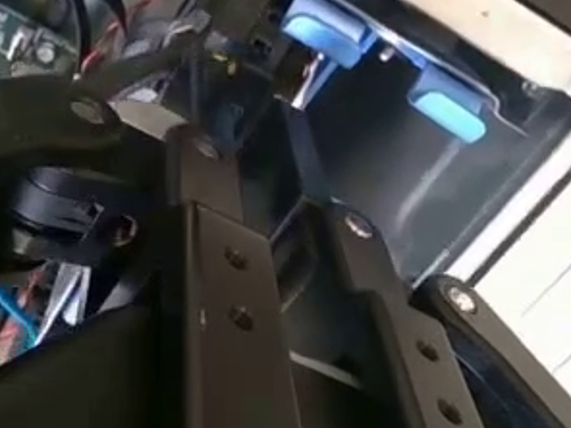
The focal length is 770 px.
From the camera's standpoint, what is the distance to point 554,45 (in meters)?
0.15

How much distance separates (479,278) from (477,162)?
0.092 feet

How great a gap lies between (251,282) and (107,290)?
3.0cm

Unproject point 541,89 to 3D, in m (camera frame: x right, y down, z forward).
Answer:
(0.052, -0.026, 0.160)

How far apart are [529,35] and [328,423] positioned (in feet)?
0.29

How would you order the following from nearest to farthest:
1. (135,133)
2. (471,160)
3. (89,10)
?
(135,133)
(471,160)
(89,10)

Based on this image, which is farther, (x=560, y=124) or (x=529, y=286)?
(x=529, y=286)

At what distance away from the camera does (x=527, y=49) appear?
145 millimetres

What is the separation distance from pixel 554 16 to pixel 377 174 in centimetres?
9.0

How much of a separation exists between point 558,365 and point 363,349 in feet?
1.12

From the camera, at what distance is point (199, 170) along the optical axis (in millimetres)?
115

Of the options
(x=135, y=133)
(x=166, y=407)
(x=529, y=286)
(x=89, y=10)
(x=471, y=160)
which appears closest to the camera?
(x=166, y=407)

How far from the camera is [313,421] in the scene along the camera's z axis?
8.8cm

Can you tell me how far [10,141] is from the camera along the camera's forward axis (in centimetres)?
9.3

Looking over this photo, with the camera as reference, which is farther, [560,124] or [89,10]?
[89,10]

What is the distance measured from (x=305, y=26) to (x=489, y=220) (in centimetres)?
6.0

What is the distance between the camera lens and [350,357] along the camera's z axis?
0.336 feet

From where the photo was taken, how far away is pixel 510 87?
16.4 cm

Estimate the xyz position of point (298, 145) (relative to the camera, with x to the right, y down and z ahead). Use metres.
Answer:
(0.002, -0.013, 0.144)

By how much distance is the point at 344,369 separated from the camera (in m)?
0.10

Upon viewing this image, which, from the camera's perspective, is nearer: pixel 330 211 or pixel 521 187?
pixel 330 211

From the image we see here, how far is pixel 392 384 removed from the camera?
3.60 inches

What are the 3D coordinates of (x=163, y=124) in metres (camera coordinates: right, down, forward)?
(-0.020, -0.015, 0.123)
